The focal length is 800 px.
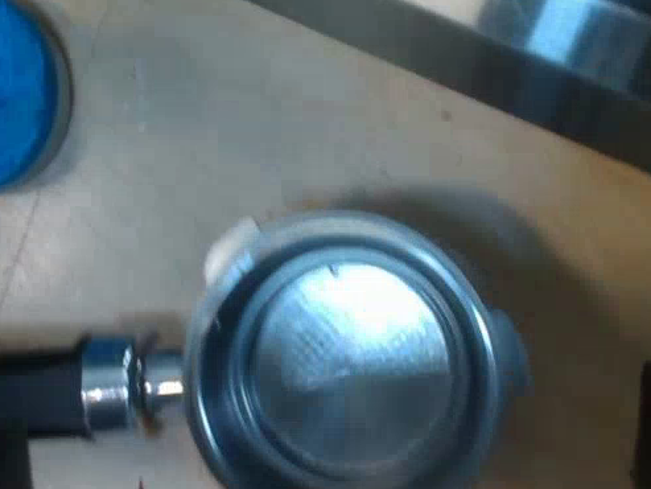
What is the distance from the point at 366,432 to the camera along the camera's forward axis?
6.23 inches

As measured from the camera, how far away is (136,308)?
19.7 cm

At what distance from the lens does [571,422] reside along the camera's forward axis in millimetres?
173

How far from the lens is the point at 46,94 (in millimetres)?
189

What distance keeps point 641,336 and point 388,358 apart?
0.06m

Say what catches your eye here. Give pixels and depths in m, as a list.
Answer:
- holder (342, 368): 0.160 m

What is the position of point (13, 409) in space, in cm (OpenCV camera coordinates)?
(-6.9, 3.7, 17.8)

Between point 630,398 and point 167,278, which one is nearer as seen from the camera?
point 630,398

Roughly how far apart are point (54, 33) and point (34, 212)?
4.4 centimetres

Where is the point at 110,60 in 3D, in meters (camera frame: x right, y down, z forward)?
(-0.052, -0.045, 0.198)

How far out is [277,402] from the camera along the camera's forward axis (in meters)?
0.16

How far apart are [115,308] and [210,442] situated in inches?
2.41

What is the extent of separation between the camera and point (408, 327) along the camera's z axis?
155 millimetres

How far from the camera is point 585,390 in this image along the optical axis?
0.566ft

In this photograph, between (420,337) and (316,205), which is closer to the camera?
(420,337)

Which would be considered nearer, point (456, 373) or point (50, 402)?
point (456, 373)

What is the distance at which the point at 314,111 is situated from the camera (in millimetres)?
186

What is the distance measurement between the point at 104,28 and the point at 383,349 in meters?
0.11
